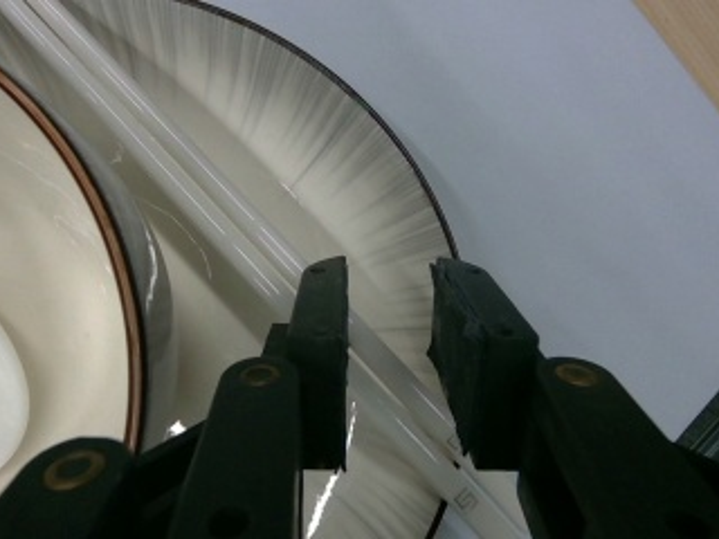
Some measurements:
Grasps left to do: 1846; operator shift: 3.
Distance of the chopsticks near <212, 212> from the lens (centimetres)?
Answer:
9.4cm
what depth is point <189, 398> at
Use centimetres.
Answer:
10.5cm
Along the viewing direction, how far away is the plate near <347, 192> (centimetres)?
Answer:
11.1cm
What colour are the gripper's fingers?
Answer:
Black
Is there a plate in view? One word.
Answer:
Yes
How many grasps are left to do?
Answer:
There are 1846 grasps left to do.
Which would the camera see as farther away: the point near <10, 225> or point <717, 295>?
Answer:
Point <717, 295>
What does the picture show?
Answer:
A black two-fingered gripper is held over a pair of pale sticks lying on a round plate, beside a round dish with a brown rim.
